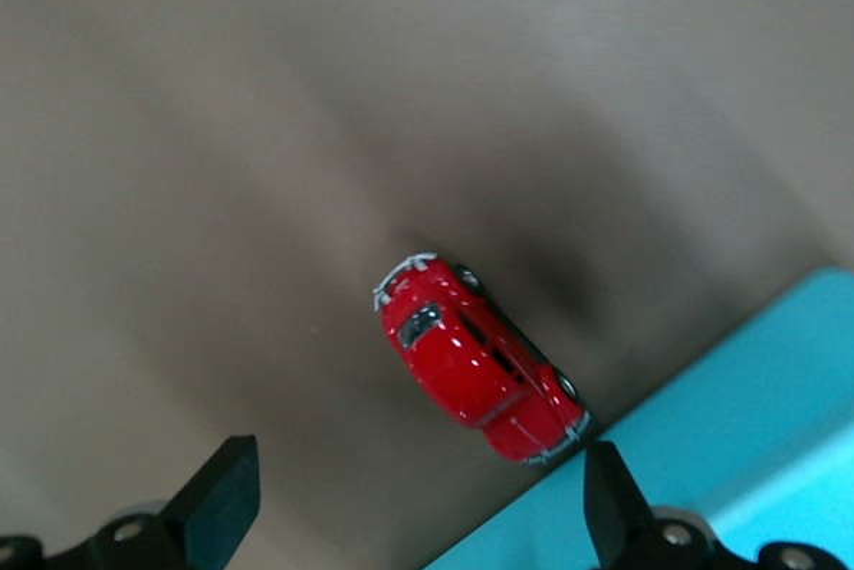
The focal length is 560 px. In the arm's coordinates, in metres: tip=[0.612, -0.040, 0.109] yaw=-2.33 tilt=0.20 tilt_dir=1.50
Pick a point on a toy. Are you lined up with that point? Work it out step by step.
Toy: at (462, 349)
Going straight down, the gripper lands at: (459, 361)
Offset right in the image ≈ 0.001 m
Offset up in the image ≈ 0.005 m
Image right, in the arm's axes = (cos(yaw), sin(yaw)) = (cos(-2.33), sin(-2.33)) = (-0.688, -0.725)
Image up, in the arm's axes = (-sin(yaw), cos(yaw)) = (0.725, -0.688)
Move = offset right * image right + offset up * image up = 0.001 * (-0.688, -0.725) + 0.005 * (0.725, -0.688) = (0.003, -0.004) m
Goal = tip + move = (0.612, -0.040) + (0.003, -0.004) = (0.615, -0.044) m
Distance to move = sqrt(0.003^2 + (-0.004)^2) = 0.005 m
Lined up (within 0.02 m)? 0.005 < 0.02, so yes
